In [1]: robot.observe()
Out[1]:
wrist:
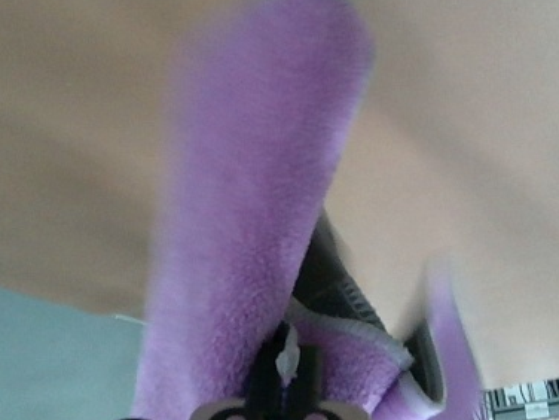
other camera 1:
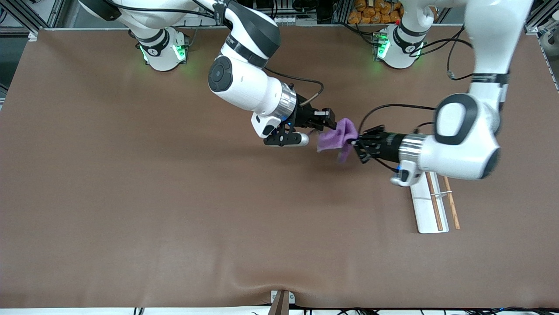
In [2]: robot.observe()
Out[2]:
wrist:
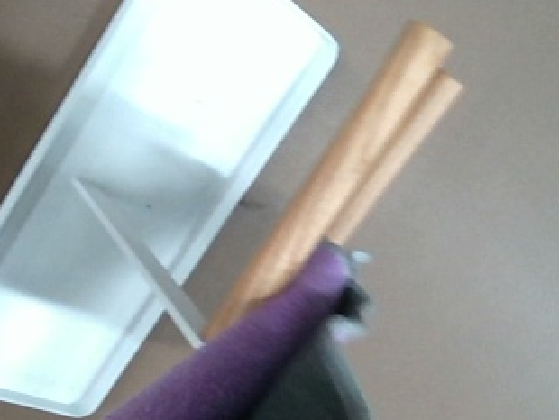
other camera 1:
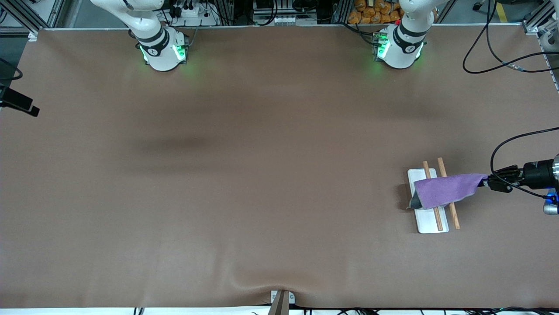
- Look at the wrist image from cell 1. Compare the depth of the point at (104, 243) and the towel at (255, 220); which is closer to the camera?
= towel at (255, 220)
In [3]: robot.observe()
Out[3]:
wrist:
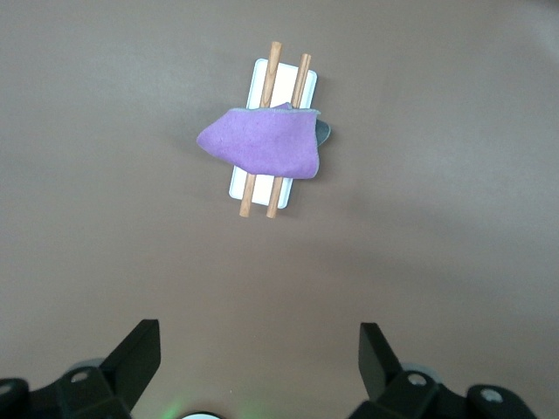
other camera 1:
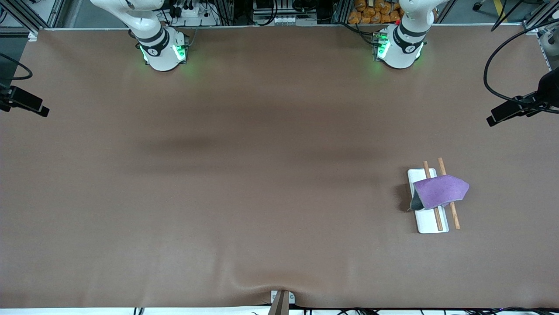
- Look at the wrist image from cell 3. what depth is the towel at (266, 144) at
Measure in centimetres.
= 46.6
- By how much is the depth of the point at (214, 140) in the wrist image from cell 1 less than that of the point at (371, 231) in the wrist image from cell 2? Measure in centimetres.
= 20.0
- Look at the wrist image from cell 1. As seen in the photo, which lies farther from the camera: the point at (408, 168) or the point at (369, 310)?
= point at (408, 168)
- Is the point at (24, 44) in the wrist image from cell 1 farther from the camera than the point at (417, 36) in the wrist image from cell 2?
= yes
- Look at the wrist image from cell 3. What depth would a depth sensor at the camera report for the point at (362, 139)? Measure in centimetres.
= 60.0
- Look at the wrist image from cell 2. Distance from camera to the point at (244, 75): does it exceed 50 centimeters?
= no
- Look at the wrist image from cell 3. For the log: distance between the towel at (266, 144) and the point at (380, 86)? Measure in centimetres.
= 25.6
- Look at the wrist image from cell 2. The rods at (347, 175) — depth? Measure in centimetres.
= 22.6
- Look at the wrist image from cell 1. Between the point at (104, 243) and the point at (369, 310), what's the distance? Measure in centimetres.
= 54.1
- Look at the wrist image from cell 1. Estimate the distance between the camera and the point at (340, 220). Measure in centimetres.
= 66.9
